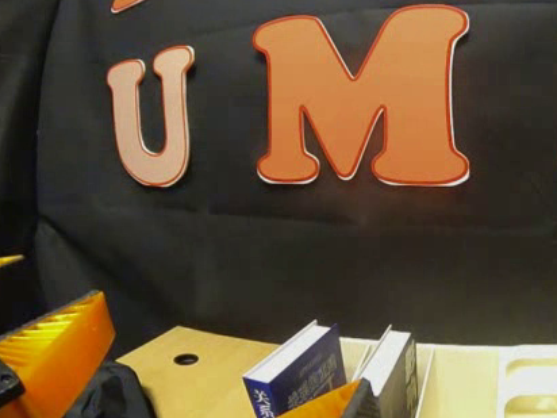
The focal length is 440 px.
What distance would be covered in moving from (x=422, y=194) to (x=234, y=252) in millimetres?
416

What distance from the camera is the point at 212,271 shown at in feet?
3.077

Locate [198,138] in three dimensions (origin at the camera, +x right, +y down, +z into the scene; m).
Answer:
(-0.171, -0.153, 0.871)

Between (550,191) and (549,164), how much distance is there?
48mm

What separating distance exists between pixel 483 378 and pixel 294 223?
0.450 m

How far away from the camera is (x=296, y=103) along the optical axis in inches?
28.70

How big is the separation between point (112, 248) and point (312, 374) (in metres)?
0.834

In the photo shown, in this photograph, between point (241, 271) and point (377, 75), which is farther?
point (241, 271)

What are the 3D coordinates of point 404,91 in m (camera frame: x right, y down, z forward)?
(0.185, -0.205, 0.625)

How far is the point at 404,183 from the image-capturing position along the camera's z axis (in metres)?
0.660

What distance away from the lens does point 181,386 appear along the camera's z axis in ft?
2.516

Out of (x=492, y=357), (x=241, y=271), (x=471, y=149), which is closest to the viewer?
(x=492, y=357)

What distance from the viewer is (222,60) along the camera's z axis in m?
0.810

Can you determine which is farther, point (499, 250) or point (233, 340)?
point (233, 340)

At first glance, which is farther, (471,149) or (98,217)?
(98,217)

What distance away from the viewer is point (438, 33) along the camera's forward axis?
22.84 inches

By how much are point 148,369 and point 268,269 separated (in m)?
0.367

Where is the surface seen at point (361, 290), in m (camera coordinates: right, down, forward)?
(0.143, 0.164, 0.759)

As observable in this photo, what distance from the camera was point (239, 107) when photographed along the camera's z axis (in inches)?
31.64

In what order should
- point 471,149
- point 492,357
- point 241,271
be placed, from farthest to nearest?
point 241,271 > point 471,149 > point 492,357

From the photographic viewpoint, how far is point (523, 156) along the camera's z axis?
1.838 feet

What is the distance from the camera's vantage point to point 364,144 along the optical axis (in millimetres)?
679

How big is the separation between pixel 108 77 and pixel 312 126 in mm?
601
